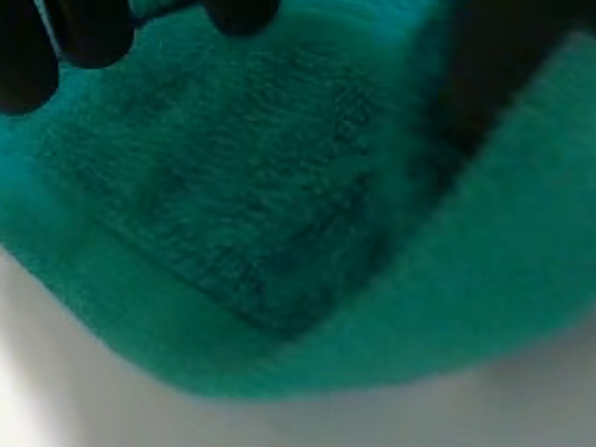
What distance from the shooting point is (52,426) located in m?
0.142

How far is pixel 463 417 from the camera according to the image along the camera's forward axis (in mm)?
111

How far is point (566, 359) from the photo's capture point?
0.361ft

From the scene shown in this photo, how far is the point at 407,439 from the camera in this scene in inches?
4.43

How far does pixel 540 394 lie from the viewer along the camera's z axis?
109 millimetres

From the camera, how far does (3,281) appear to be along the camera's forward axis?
0.573 feet

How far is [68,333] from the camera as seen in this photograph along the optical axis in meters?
0.155

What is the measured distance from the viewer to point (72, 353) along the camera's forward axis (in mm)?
151

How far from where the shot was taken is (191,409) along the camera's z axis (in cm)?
13.1
